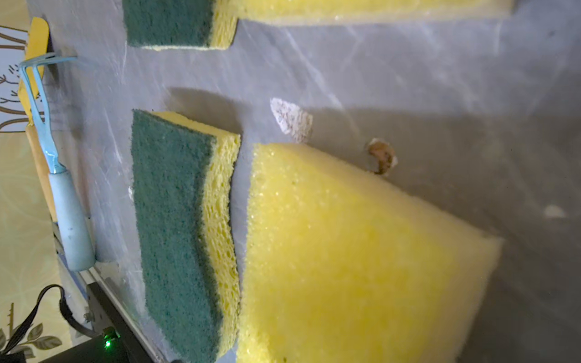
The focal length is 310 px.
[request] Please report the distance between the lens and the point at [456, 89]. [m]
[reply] 0.075
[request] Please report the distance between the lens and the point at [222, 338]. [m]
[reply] 0.136
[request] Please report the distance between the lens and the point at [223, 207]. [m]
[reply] 0.133
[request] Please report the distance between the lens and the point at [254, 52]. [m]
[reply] 0.120
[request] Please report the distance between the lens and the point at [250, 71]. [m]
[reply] 0.123
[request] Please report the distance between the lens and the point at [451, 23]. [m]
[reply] 0.074
